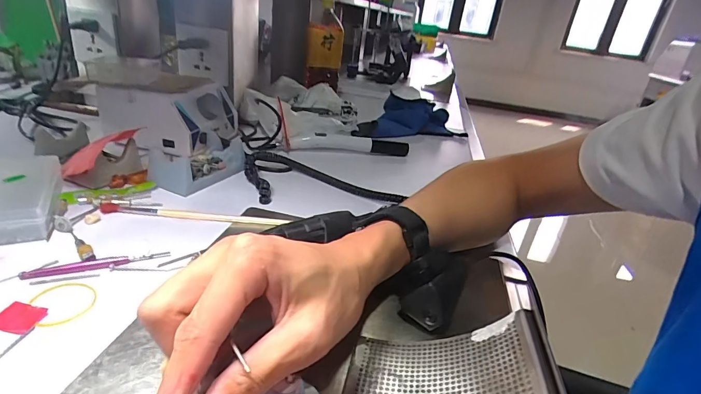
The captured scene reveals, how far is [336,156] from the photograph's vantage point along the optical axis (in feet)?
1.961

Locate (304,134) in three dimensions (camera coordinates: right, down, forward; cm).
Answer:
(-7.1, -9.7, 59.5)

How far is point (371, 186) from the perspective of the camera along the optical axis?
2.004 ft

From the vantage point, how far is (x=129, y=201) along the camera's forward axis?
0.393m

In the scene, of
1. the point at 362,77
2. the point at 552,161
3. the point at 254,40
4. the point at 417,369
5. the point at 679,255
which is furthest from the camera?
the point at 362,77

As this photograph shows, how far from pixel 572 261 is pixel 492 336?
48.9 centimetres

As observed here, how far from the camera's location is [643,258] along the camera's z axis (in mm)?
608

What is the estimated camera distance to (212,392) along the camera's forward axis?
174 mm

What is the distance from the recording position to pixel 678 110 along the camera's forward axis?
0.272 metres

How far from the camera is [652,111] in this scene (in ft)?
0.970

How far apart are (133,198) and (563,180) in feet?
1.390

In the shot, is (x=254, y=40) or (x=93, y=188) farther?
(x=254, y=40)

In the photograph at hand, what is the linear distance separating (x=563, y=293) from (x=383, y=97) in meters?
0.659

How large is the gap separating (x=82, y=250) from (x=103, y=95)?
0.277 metres

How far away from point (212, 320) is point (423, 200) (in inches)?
7.82

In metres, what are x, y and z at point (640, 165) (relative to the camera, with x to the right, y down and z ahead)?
(0.210, -0.023, 0.279)

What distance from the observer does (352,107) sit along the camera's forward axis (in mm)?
743

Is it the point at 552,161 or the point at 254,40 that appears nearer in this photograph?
the point at 552,161

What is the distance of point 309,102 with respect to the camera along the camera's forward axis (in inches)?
31.44

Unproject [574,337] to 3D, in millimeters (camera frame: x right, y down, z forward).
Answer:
(371, 233, 636)

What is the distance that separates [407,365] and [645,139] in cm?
23.6

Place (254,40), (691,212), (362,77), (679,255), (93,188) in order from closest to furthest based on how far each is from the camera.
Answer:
(691,212)
(93,188)
(679,255)
(254,40)
(362,77)

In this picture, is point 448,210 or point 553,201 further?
point 553,201
